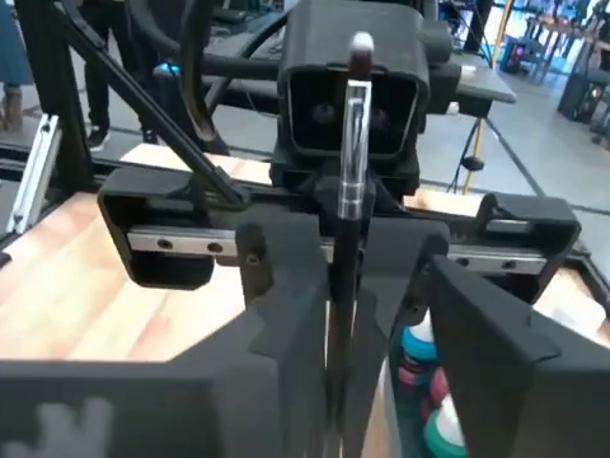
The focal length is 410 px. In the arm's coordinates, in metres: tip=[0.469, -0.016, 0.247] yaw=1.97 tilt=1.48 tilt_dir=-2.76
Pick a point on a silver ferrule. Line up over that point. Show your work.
Silver ferrule: pixel (357, 90)
Going straight down, the gripper lands at: (367, 371)
Error right in the image ≈ -0.016 m
Error up in the image ≈ 0.003 m
Image right, in the arm's axes = (cos(yaw), sin(yaw)) = (cos(1.97), sin(1.97)) = (-0.389, 0.921)
Image up, in the arm's axes = (-sin(yaw), cos(yaw)) = (-0.921, -0.389)
Move = error right × image right + error up × image up = -0.016 × (-0.389, 0.921) + 0.003 × (-0.921, -0.389) = (0.003, -0.016) m
Target = tip + move = (0.469, -0.016) + (0.003, -0.016) = (0.472, -0.032) m
Distance to move = √(0.003² + (-0.016)²) = 0.016 m
Lined up to begin with (within 0.02 m)? 0.016 < 0.02, so yes
